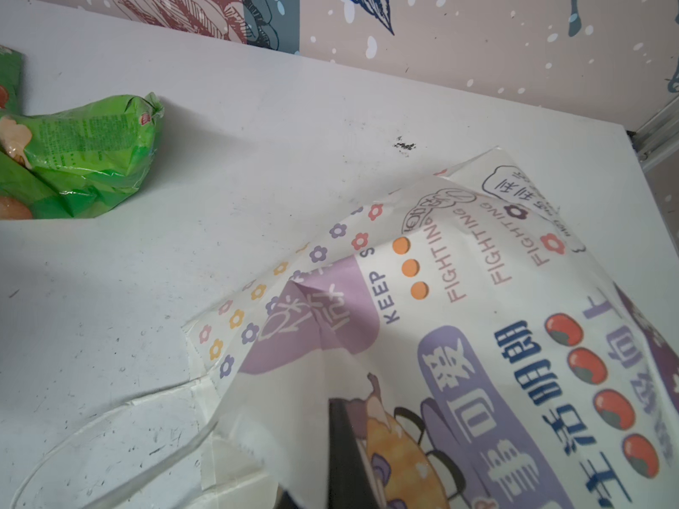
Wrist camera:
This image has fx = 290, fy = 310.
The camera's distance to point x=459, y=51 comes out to 430 mm.
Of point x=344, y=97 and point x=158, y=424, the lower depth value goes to point x=158, y=424.
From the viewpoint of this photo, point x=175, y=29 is 443 mm away.
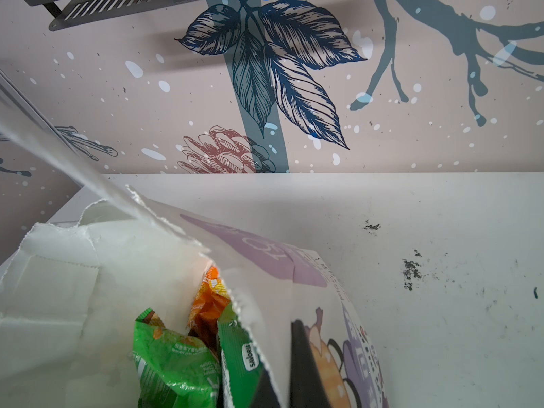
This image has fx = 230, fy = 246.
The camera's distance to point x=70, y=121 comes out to 622 mm.
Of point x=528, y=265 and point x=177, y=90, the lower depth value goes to point x=528, y=265.
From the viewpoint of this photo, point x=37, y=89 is 576 mm away.
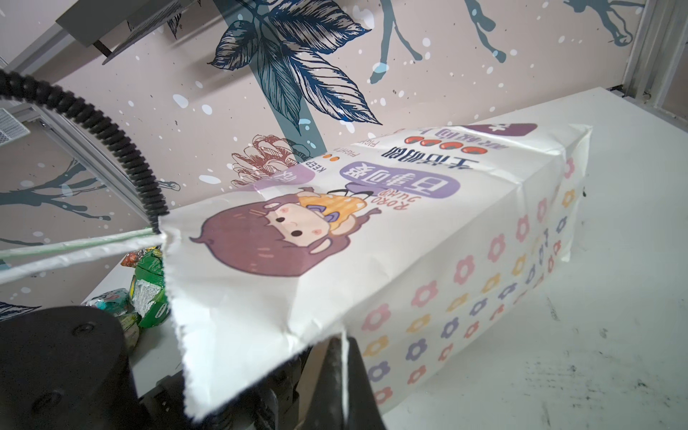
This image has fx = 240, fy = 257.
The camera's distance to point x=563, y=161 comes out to 167 mm.
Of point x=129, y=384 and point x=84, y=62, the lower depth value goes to point x=129, y=384.
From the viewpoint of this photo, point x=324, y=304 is 88 mm away.
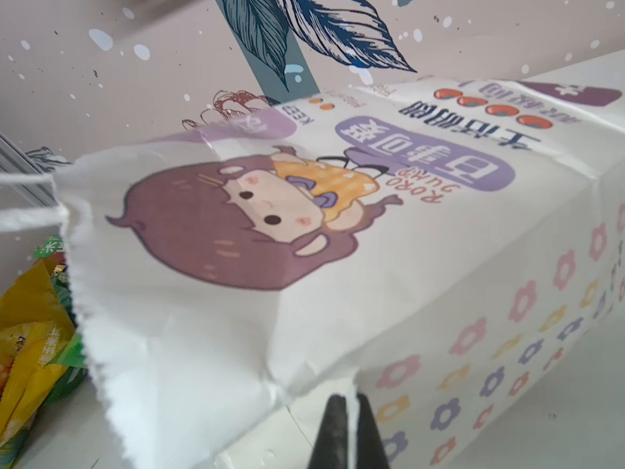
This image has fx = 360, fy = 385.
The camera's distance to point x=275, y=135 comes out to 196 mm.
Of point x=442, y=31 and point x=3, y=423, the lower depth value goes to point x=3, y=423.
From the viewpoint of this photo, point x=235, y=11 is 481 mm away.
